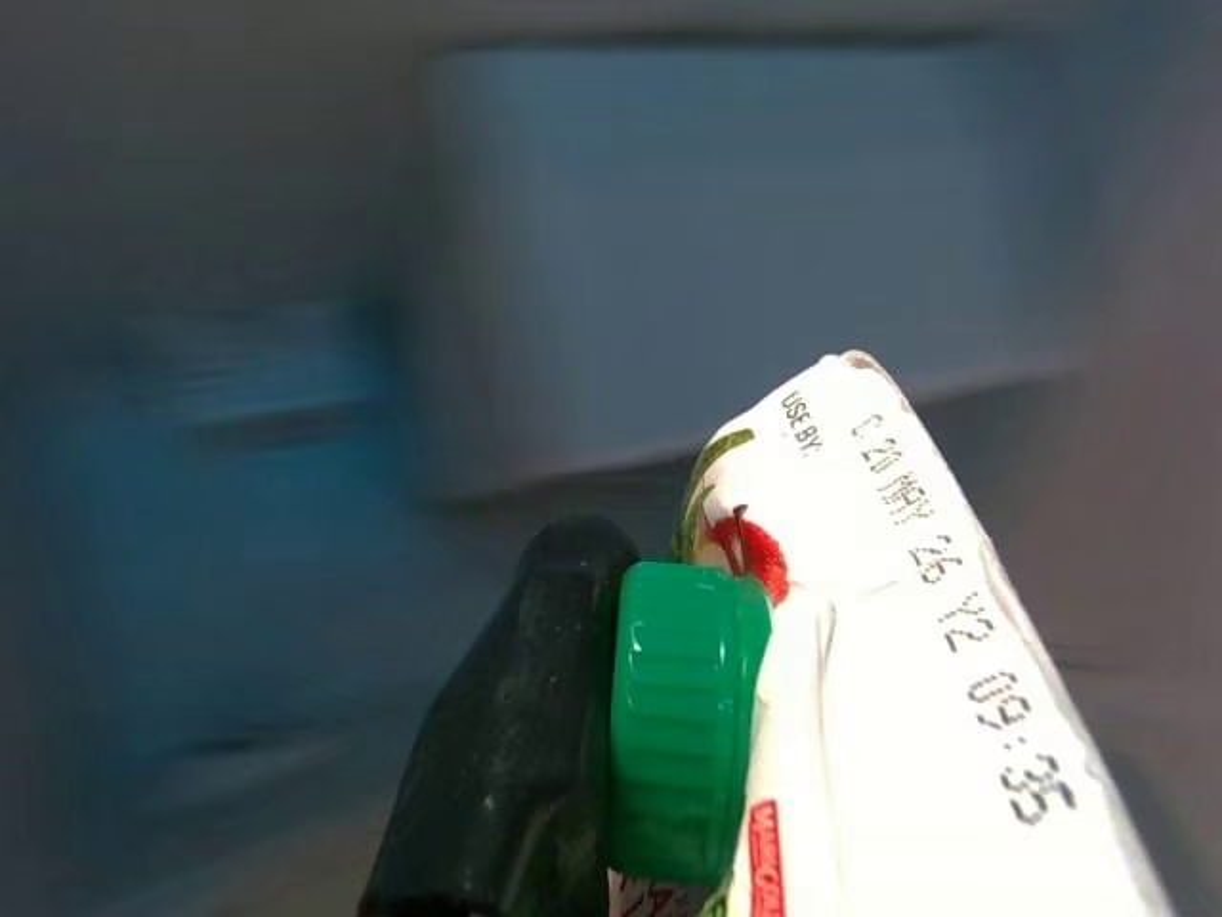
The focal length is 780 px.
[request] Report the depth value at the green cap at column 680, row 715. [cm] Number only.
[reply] 6.4
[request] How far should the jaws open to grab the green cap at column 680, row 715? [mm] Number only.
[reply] 12
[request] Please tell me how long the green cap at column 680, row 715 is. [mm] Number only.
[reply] 27
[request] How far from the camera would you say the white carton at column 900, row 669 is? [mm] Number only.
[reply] 64
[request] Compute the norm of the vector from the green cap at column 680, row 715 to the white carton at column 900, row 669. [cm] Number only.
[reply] 1.9
